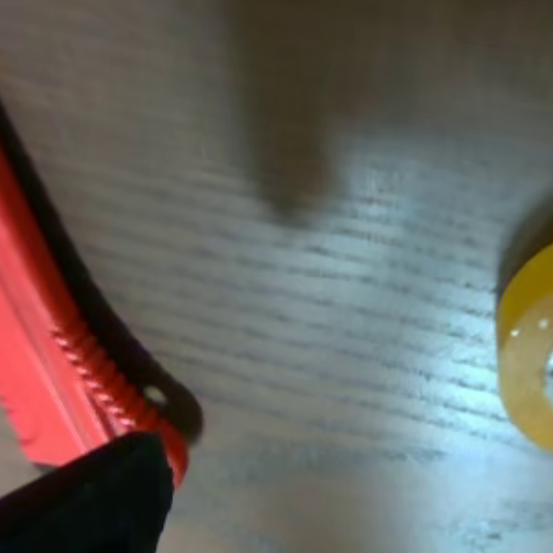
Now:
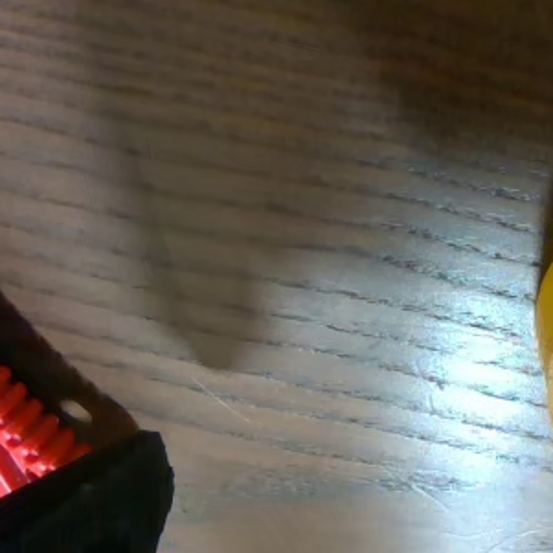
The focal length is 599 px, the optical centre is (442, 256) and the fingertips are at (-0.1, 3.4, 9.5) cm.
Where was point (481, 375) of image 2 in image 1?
[457, 371]
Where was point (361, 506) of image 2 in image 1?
[367, 472]
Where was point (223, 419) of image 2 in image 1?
[265, 402]
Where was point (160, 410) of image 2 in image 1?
[218, 395]
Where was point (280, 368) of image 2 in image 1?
[309, 364]
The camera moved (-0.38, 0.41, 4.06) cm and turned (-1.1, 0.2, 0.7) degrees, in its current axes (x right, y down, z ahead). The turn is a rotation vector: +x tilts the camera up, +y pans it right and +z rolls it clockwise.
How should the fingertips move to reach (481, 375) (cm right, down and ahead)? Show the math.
Match in image 1: (457, 371)
Lens distortion: small
Corrected for the turn = (457, 371) rotated by (1.1, -0.2, -0.7) degrees = (456, 359)
Disparity in x = 456 − 481 = -25 px
Pixels from centre = 456 − 442 = 14 px
Depth = (focal length × move right − pixels from centre × move ahead) / disparity = (599 × (-0.38) − 14 × 4.06) / (-25) = (-227.62 − 56.84) / (-25) = -284.46 / (-25) = 11.4 cm
Right of the camera = (x − centre x) × depth / focal length = (481 − 442) × 11.4 / 599 = 0.7 cm
Down from the camera = (y − centre y) × depth / focal length = (375 − 256) × 11.4 / 599 = 2.3 cm
Offset = (right, down, depth) − fingertips = (0.7, 2.3, 11.4) − (-0.1, 3.4, 9.5) = (0.8, -1.1, 1.9) cm
If I closed now, would that point be between the fingertips? no
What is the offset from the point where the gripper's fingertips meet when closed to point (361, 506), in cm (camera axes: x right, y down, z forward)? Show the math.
Match in image 1: (367, 472)
Lens distortion: small
Corrected for the turn = (367, 472) rotated by (1.1, -0.2, -0.7) degrees = (368, 460)
Disparity in y = 460 − 506 = -46 px
Pixels from centre = 460 − 256 = 204 px
Depth = (focal length × move down − pixels from centre × move ahead) / disparity = (599 × 0.41 − 204 × 4.06) / (-46) = (245.59 − 828.24) / (-46) = -582.65 / (-46) = 12.7 cm
Right of the camera = (x − centre x) × depth / focal length = (361 − 442) × 12.7 / 599 = -1.7 cm
Down from the camera = (y − centre y) × depth / focal length = (506 − 256) × 12.7 / 599 = 5.3 cm
Offset = (right, down, depth) − fingertips = (-1.7, 5.3, 12.7) − (-0.1, 3.4, 9.5) = (-1.6, 1.9, 3.2) cm
If I closed now, would that point be between the fingertips? no
